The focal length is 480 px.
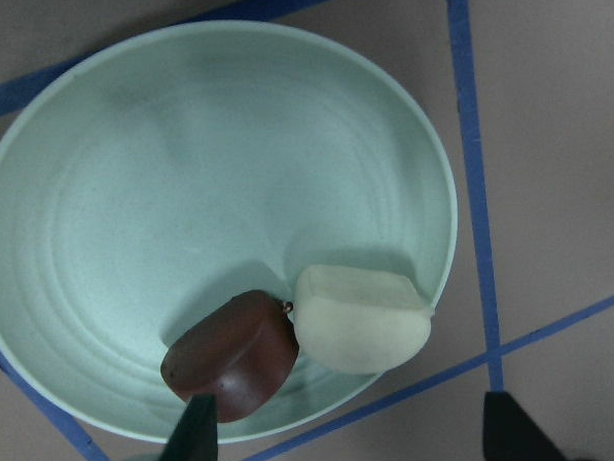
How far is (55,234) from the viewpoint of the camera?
187 millimetres

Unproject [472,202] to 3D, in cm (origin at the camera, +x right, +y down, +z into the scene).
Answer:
(8.6, -1.5, 24.7)

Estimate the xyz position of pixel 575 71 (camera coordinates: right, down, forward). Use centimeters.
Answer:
(12.9, -7.6, 22.7)

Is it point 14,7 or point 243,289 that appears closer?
point 14,7

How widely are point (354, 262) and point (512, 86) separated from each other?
11.2 cm

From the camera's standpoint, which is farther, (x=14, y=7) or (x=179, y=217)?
(x=179, y=217)

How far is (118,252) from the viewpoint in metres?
0.206

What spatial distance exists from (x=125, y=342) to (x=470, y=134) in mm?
191

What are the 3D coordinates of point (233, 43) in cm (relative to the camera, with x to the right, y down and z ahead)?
(-2.6, -6.7, 17.1)

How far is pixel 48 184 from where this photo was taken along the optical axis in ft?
0.580

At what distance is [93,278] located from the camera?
8.09 inches

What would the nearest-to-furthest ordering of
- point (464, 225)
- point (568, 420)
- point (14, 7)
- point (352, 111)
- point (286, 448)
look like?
point (14, 7) → point (352, 111) → point (464, 225) → point (286, 448) → point (568, 420)

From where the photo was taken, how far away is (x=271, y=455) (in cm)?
29.6

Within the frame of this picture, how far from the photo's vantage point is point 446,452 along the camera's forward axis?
34.4cm

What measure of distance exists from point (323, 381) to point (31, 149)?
17.5 cm

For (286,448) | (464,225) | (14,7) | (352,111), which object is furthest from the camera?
(286,448)

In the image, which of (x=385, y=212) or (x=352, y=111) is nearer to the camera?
(x=352, y=111)

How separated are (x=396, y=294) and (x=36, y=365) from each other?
15.4cm

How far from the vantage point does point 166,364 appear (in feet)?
0.715

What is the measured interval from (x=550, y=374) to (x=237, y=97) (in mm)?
292

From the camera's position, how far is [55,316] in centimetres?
19.7

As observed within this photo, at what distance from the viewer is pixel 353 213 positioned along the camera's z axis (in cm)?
22.8

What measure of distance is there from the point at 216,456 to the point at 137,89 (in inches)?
5.01
